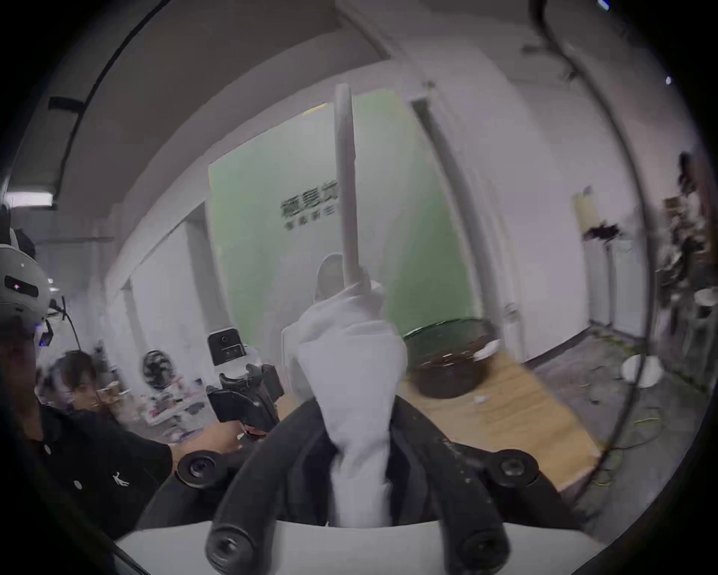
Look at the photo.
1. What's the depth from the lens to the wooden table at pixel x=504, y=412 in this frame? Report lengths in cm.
41.1 centimetres
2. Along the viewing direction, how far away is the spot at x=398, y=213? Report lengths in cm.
87.9 centimetres
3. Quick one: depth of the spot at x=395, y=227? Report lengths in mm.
886 millimetres
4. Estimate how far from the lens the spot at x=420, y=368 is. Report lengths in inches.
22.7 inches
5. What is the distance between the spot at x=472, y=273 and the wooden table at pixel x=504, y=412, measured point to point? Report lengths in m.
0.618 metres
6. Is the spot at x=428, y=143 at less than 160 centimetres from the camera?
yep
